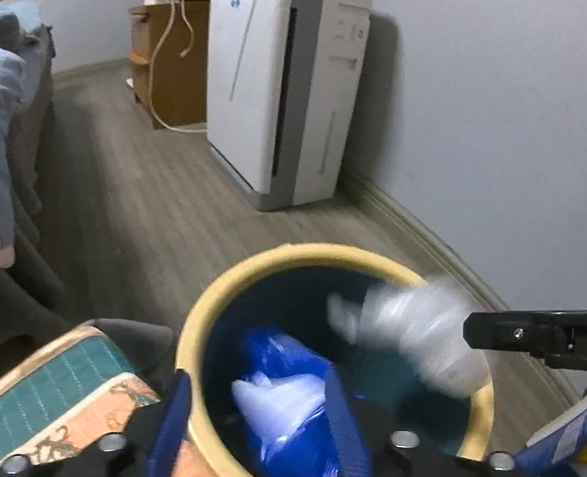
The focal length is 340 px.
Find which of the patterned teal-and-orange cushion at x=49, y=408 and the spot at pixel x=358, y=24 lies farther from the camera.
spot at pixel x=358, y=24

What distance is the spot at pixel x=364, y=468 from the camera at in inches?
2.6

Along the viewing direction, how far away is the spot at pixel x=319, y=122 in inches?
29.5

